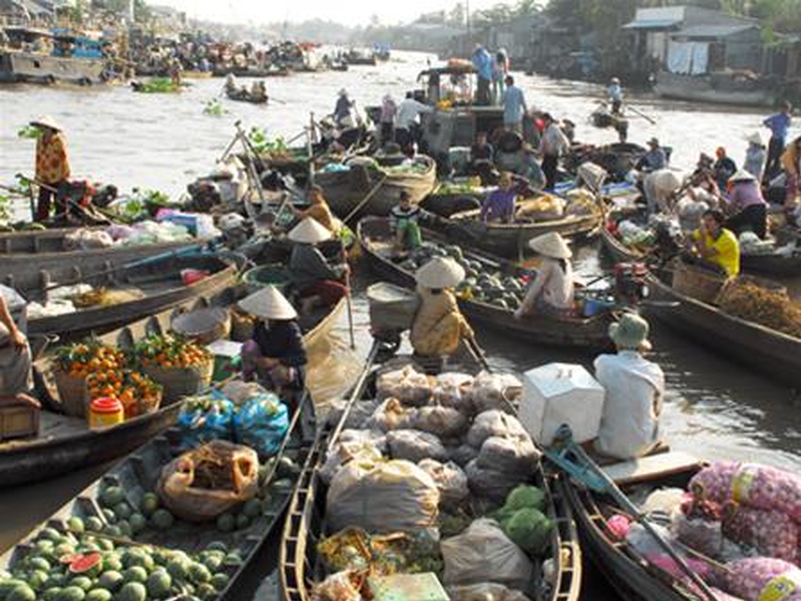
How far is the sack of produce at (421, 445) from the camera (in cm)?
582.4
